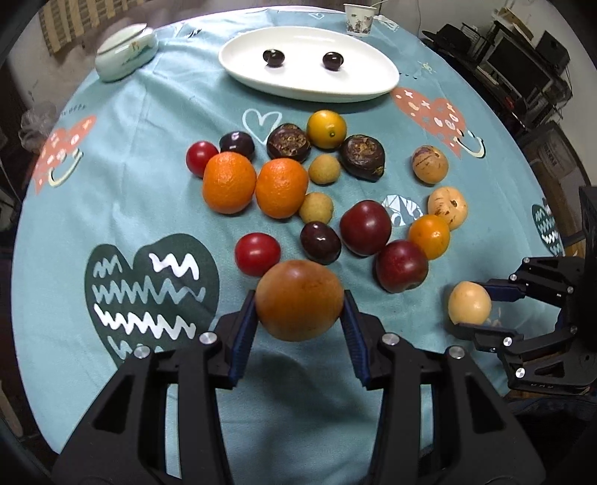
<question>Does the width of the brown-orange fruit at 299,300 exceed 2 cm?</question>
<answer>Yes</answer>
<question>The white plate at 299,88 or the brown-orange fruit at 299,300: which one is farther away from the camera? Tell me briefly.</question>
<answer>The white plate is the more distant one.</answer>
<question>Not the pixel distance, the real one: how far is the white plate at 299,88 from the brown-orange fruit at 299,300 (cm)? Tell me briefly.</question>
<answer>About 19.9 cm.</answer>
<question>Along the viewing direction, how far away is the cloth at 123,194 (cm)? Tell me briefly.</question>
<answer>About 17.0 cm.</answer>
